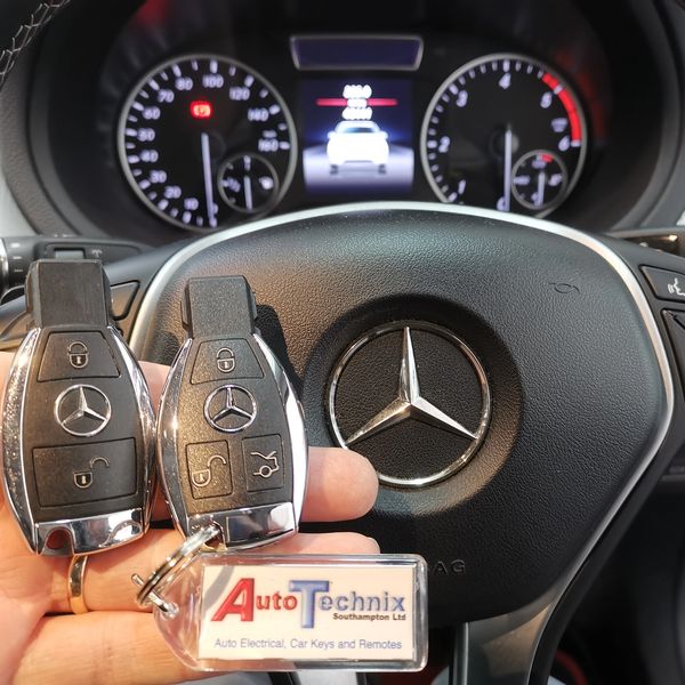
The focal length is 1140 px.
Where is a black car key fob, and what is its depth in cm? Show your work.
Position in the image: (231, 422)
Opposite edges: (212, 279), (244, 546)
Span in pixels = √((244 - 212)² + (546 - 279)²) = 269 px
Physical span ≈ 7.0 cm
Distance = focal length · physical span / span in pixels = 1140 · 7.0 / 269 = 29.7 cm
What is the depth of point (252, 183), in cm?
71.3
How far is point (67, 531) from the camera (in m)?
0.293
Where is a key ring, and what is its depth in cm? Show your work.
Position in the image: (172, 570)
Opposite edges: (142, 606), (211, 525)
Span in pixels = √((211 - 142)² + (606 - 525)²) = 106 px
Physical span ≈ 2.7 cm
Distance = focal length · physical span / span in pixels = 1140 · 2.7 / 106 = 29.0 cm
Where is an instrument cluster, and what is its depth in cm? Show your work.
Position in the image: (347, 130)
Opposite edges: (118, 137), (587, 127)
Span in pixels = √((587 - 118)² + (137 - 127)²) = 469 px
Physical span ≈ 29.4 cm
Distance = focal length · physical span / span in pixels = 1140 · 29.4 / 469 = 71.5 cm
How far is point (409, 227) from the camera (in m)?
0.347
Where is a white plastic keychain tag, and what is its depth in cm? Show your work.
Position in the image: (289, 609)
Opposite edges: (138, 599), (426, 618)
Span in pixels = √((426 - 138)² + (618 - 599)²) = 289 px
Physical span ≈ 7.2 cm
Distance = focal length · physical span / span in pixels = 1140 · 7.2 / 289 = 28.4 cm
